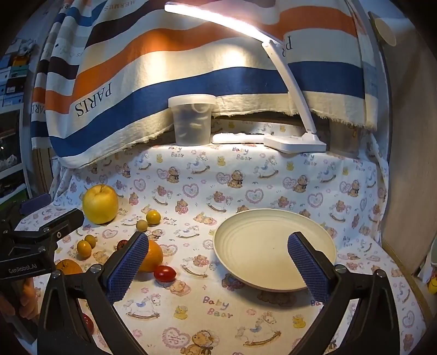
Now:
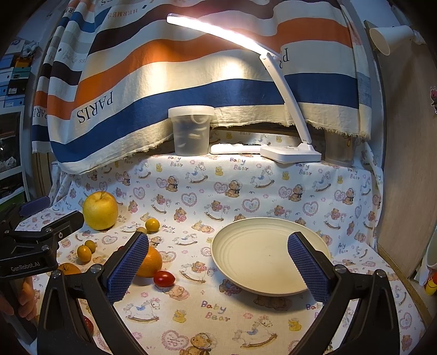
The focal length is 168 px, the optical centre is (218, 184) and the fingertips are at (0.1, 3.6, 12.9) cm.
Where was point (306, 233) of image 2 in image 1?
[309, 227]
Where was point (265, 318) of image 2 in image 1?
[269, 315]
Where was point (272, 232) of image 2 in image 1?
[276, 224]
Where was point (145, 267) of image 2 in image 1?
[145, 262]
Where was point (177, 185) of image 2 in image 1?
[178, 176]
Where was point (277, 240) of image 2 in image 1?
[281, 233]
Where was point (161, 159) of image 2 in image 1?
[162, 150]
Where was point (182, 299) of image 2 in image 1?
[183, 294]
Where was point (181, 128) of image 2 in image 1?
[182, 118]
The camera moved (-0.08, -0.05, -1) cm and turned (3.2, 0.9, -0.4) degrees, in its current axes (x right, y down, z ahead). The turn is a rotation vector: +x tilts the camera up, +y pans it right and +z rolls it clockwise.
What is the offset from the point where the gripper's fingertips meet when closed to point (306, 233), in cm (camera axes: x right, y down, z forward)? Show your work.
Match in image 1: (309, 227)
Lens distortion: too large to triangulate
Estimated depth ≈ 28.0 cm
Right of the camera ≈ 16.7 cm
Down from the camera ≈ 9.3 cm
Offset = (right, down, depth) - fingertips = (16.7, 9.3, 28.0) - (0.1, 3.6, 12.9) = (16.6, 5.7, 15.1) cm
If I closed now, would that point be between the fingertips? no
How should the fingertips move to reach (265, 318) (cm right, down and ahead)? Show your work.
Match in image 1: (269, 315)
Lens distortion: too large to triangulate
Estimated depth ≈ 14.0 cm
Right of the camera ≈ 5.4 cm
Down from the camera ≈ 15.3 cm
Offset = (right, down, depth) - fingertips = (5.4, 15.3, 14.0) - (0.1, 3.6, 12.9) = (5.3, 11.7, 1.1) cm
If I closed now, would that point be between the fingertips? no
